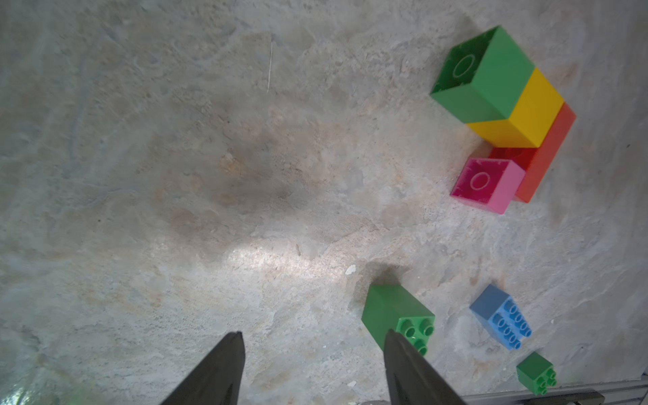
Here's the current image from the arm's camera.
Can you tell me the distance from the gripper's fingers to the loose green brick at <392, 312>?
8.1 centimetres, roughly.
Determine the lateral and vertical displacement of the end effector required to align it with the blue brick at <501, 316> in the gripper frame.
It's 17.0 centimetres right and 8.2 centimetres down.
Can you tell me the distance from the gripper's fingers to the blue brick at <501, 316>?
20.5 centimetres, roughly.
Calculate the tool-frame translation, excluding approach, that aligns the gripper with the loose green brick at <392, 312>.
It's 5.3 centimetres right and 3.9 centimetres down.
